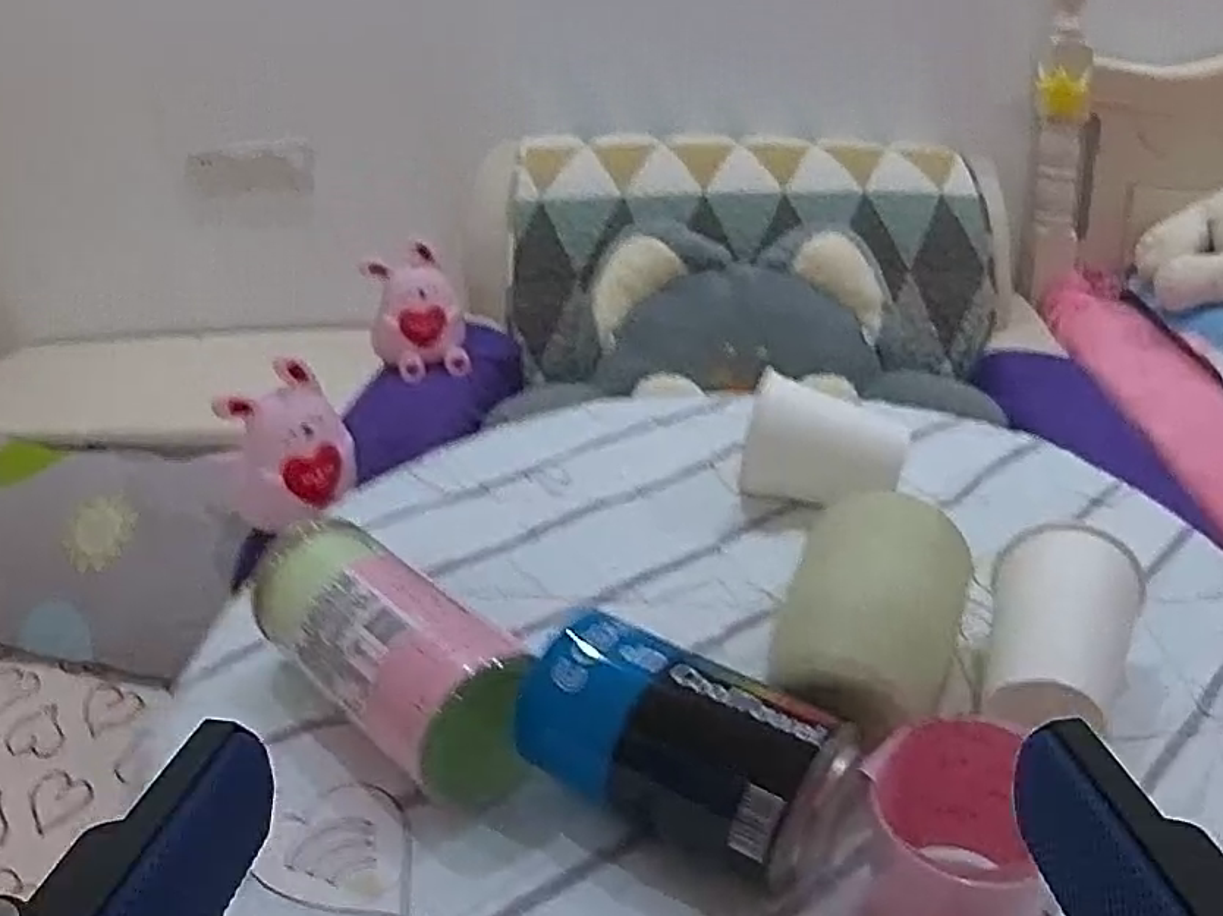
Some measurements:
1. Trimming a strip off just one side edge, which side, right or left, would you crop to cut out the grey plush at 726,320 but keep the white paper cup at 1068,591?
left
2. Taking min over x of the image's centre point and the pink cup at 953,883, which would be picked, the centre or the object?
the centre
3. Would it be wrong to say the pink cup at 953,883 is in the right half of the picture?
no
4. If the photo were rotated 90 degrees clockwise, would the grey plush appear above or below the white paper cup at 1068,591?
above
